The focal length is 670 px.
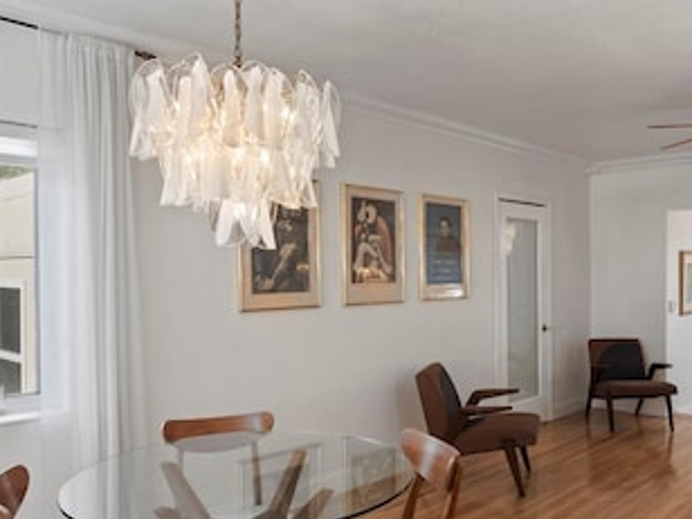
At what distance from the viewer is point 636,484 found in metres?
4.50

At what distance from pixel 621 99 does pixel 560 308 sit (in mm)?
2706

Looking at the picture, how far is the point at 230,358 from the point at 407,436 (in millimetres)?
1621

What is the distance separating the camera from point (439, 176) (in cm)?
543

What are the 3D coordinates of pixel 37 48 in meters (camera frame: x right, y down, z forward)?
(-1.39, -0.96, 3.34)

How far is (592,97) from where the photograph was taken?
15.0ft

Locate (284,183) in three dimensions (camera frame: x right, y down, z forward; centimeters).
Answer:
(-18, -23, 217)

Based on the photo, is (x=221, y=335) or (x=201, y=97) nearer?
(x=201, y=97)

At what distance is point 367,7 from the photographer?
3.17 metres

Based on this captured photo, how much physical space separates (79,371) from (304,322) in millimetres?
1487

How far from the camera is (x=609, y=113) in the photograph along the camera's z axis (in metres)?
5.00

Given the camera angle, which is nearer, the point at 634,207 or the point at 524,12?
the point at 524,12

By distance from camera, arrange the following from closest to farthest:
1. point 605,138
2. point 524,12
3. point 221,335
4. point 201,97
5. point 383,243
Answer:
point 201,97
point 524,12
point 221,335
point 383,243
point 605,138

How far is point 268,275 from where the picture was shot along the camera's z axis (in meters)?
4.21

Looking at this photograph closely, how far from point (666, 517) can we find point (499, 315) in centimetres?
244

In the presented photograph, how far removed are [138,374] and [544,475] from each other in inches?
119

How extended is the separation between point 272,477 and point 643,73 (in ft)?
10.5

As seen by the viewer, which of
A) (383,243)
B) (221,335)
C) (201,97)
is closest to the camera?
(201,97)

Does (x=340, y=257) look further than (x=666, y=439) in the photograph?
No

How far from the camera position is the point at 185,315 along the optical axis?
384 cm

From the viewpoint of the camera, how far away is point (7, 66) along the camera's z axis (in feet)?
10.8

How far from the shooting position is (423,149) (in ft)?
17.4

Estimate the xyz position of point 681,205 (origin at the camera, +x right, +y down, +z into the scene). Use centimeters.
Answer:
(344, -55, 657)
